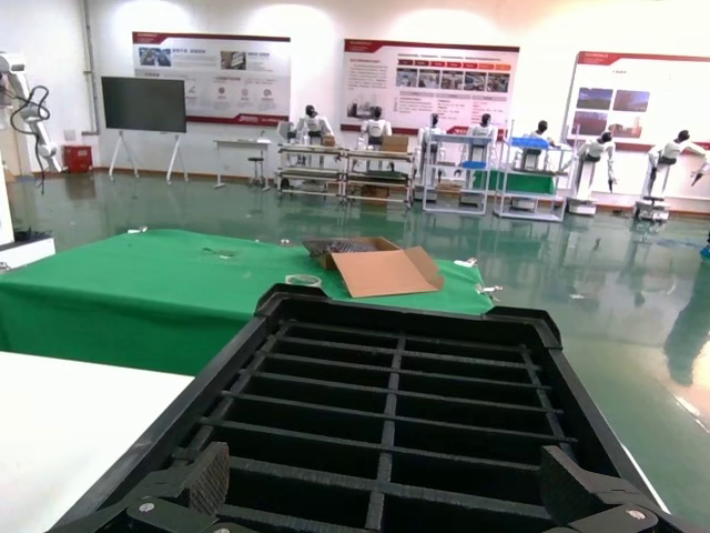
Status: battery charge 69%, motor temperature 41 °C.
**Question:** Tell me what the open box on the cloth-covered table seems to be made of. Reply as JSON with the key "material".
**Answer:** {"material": "cardboard"}

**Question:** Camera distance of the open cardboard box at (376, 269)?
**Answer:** ~1.17 m.

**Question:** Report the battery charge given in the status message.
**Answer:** The battery charge is 69%.

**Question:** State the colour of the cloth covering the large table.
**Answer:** The cloth covering the table is green.

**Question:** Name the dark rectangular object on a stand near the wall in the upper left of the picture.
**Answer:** A display screen

